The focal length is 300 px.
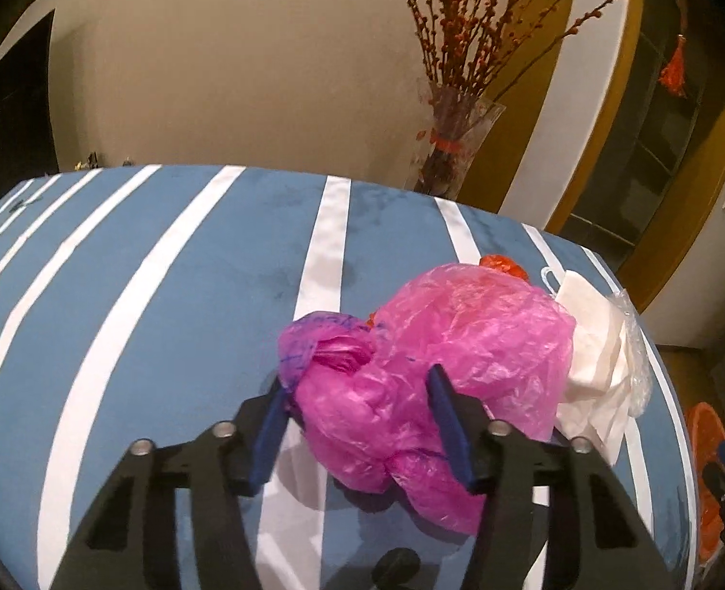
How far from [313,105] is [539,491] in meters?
0.776

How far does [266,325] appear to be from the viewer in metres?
0.171

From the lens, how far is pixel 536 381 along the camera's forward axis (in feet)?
0.304

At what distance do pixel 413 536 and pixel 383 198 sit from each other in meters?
0.301

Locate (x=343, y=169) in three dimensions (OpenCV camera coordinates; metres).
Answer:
(-0.050, -0.326, 0.720)

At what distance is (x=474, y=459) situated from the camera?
0.064 meters

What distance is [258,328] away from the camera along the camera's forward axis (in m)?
0.168

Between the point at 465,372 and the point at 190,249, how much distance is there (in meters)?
0.213

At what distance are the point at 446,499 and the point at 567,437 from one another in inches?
4.53

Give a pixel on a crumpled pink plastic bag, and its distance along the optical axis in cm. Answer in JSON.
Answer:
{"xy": [426, 351], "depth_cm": 10.2}

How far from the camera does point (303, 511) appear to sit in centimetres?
10.4

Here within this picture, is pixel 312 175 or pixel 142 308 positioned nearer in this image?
pixel 142 308

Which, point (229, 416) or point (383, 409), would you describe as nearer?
point (383, 409)

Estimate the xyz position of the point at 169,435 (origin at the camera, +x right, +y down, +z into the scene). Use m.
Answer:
(-0.096, 0.069, 0.111)

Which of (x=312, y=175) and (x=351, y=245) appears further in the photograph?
(x=312, y=175)

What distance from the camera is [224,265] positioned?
20.0cm

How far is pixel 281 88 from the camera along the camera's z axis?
0.563 metres

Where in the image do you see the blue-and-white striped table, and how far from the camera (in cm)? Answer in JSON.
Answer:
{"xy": [172, 283], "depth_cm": 17.7}

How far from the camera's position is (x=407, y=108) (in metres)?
0.602
